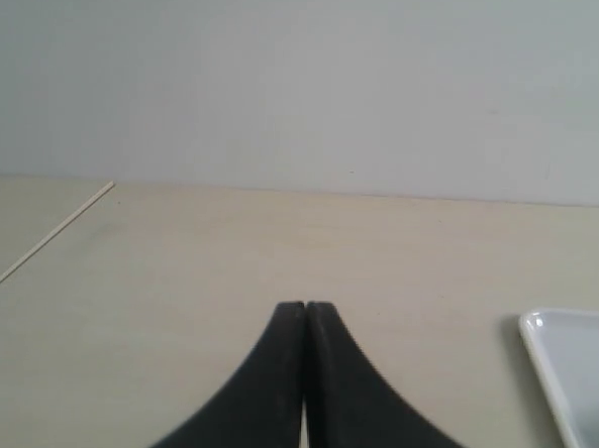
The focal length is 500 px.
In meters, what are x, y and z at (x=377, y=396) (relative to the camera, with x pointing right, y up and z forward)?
(0.012, -0.026, 0.078)

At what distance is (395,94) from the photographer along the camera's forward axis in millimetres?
601

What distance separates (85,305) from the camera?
1.557ft

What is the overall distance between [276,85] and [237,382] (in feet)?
1.86

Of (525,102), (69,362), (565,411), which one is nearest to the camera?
(565,411)

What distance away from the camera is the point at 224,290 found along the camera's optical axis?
493 mm

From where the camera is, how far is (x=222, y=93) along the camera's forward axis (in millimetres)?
626

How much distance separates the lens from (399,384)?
15.09 inches

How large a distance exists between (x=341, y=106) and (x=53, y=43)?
14.44 inches

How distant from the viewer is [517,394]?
0.37 meters

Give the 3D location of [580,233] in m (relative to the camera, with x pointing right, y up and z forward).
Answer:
(0.329, -0.011, 0.586)

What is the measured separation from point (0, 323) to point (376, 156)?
453 millimetres

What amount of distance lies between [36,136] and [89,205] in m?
0.13

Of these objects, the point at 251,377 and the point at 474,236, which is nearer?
the point at 251,377

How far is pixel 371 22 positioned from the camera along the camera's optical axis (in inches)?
22.01

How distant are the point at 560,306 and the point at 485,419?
0.555 feet

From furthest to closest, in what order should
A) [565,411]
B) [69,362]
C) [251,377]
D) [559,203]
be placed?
[559,203]
[69,362]
[565,411]
[251,377]

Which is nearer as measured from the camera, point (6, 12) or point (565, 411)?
point (565, 411)

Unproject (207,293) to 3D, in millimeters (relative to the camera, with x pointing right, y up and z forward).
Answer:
(-89, -67, 488)

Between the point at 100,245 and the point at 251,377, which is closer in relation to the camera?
the point at 251,377

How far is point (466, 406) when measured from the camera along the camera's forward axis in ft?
1.20

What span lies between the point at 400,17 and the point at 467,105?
0.13 metres

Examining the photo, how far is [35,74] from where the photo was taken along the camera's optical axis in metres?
0.64
